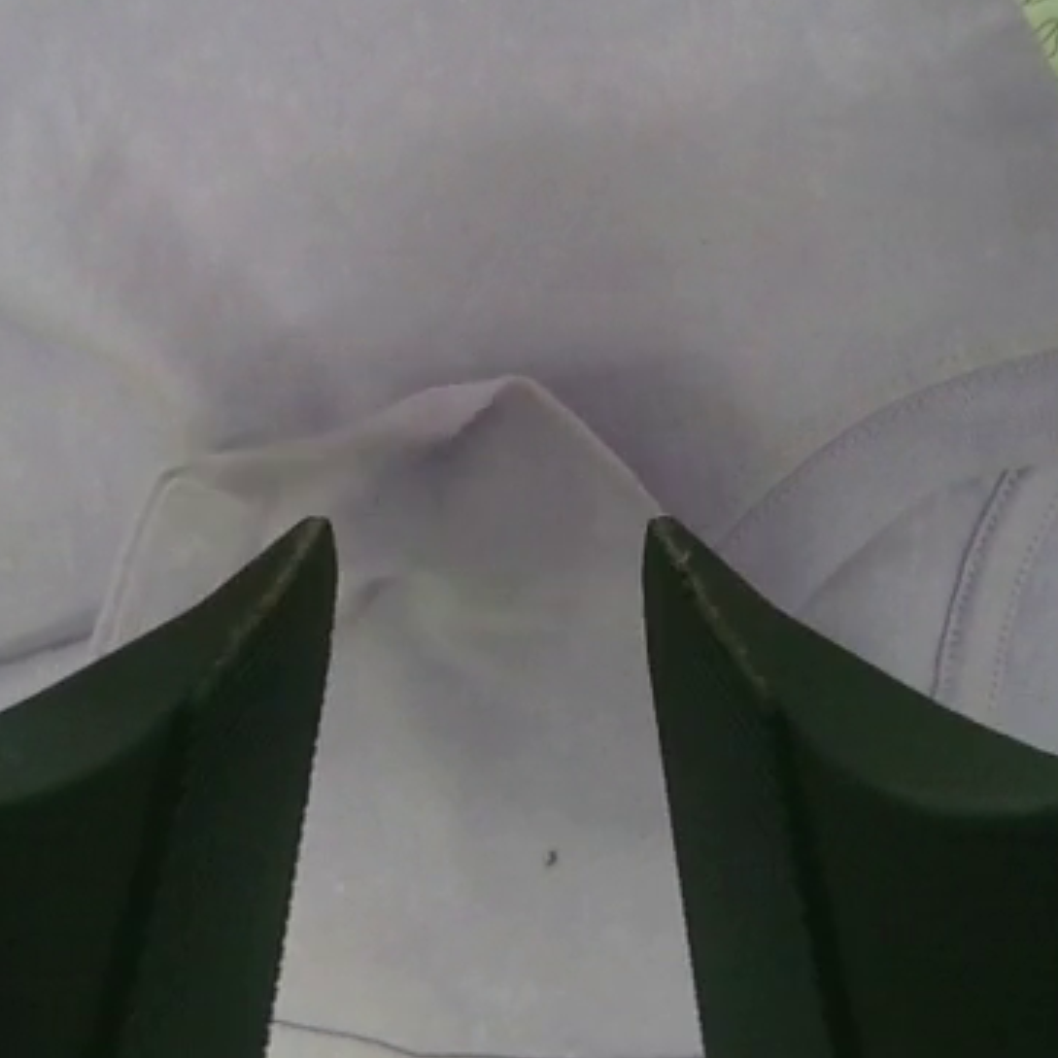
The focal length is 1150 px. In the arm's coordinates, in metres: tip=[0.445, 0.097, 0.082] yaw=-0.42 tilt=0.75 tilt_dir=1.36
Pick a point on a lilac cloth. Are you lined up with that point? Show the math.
Lilac cloth: at (97, 91)
Spot straight below the gripper: (560, 451)
Offset right in the image ≈ -0.089 m
Offset up in the image ≈ 0.067 m
Image right, in the arm's axes = (cos(yaw), sin(yaw)) = (cos(-0.42), sin(-0.42)) = (0.913, -0.408)
Image up, in the arm's axes = (-sin(yaw), cos(yaw)) = (0.408, 0.913)
Move = offset right * image right + offset up * image up = -0.089 * (0.913, -0.408) + 0.067 * (0.408, 0.913) = (-0.054, 0.097) m
Goal = tip + move = (0.445, 0.097) + (-0.054, 0.097) = (0.391, 0.194) m
Length of the move = sqrt((-0.054)^2 + 0.097^2) = 0.111 m
Lined up (within 0.02 m)? 0.111 >= 0.02, so no
